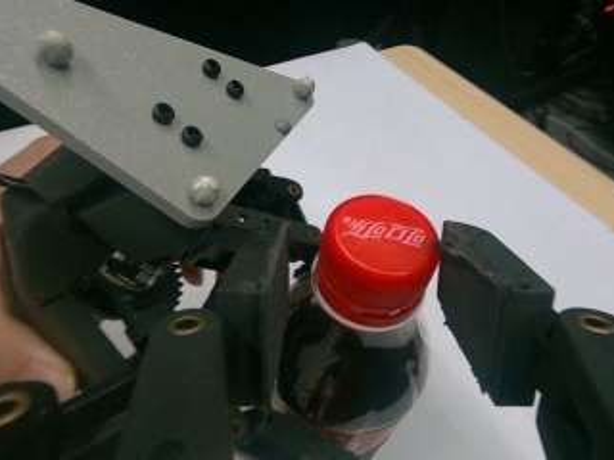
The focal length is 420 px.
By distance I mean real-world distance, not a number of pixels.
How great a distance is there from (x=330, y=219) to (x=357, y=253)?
12 mm

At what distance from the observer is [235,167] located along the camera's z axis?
7.8cm

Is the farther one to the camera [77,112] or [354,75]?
[354,75]

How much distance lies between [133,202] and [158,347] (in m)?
0.027

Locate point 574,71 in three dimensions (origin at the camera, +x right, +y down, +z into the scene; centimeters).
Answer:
(112.2, -66.4, 168.2)

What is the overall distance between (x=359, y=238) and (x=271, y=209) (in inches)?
3.68

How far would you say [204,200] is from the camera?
2.70 inches

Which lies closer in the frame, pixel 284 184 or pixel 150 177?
pixel 150 177

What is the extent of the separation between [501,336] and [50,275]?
0.318 feet

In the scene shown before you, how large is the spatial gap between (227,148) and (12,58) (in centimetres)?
3.3

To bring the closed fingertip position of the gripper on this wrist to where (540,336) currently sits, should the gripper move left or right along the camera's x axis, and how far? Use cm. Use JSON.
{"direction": "right", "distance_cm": 3.2}

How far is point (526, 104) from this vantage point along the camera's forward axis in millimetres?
1601

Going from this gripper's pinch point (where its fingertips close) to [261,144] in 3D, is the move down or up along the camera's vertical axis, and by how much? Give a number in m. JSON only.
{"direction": "up", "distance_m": 0.024}

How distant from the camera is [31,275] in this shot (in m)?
0.091

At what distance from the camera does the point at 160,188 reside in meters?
0.067

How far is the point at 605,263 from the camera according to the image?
1.158 feet

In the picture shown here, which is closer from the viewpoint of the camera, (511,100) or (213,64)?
(213,64)

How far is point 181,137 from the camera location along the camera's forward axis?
0.239 feet

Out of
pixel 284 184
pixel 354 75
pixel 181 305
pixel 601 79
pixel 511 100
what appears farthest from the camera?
pixel 601 79

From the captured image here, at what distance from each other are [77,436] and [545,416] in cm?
8.6

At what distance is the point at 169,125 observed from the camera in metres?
0.072

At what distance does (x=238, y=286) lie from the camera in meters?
0.085

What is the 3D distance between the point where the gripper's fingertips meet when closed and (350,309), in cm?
2.6

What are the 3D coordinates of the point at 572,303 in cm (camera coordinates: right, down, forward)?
(21.5, 6.0, 32.6)

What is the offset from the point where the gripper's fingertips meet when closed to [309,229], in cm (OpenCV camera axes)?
(-1.3, -0.7, 6.4)

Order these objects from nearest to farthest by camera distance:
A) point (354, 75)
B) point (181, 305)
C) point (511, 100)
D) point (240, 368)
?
point (240, 368) < point (181, 305) < point (354, 75) < point (511, 100)

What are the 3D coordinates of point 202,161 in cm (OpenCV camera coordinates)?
(-1.8, -1.2, 7.4)
